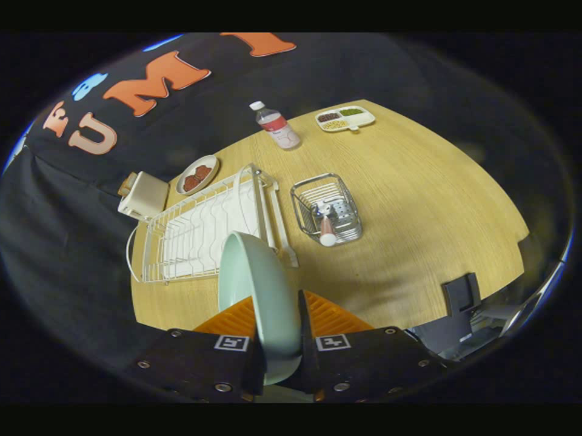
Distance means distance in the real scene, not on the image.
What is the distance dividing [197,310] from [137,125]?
2.614 ft

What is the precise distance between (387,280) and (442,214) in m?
0.157

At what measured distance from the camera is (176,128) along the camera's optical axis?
23.95 inches

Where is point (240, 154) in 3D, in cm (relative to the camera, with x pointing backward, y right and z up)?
(-59.5, -15.7, 23.5)

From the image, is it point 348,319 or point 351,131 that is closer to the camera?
point 348,319

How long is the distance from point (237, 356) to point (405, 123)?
21.70 inches

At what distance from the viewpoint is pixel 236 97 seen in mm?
556

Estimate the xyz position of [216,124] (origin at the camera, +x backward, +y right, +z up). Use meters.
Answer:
(-0.643, -0.277, 0.415)

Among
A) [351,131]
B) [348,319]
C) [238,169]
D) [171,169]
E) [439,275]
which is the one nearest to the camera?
[348,319]

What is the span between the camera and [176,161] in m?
0.766

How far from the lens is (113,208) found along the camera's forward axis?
0.837 m

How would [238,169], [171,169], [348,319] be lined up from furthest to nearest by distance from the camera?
[171,169]
[238,169]
[348,319]

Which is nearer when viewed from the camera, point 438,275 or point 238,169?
point 438,275

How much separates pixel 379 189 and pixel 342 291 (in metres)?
0.215

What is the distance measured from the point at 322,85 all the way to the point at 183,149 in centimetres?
62.7

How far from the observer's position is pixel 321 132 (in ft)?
1.591

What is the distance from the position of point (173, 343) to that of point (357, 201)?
34.9 centimetres

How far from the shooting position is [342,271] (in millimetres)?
295

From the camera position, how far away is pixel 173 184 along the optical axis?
0.721 metres

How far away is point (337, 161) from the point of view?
1.353 ft

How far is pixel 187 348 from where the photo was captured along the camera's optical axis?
5.6 cm

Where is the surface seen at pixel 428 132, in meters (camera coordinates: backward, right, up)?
(-0.337, 0.321, 0.228)

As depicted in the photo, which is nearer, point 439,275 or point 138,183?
point 439,275
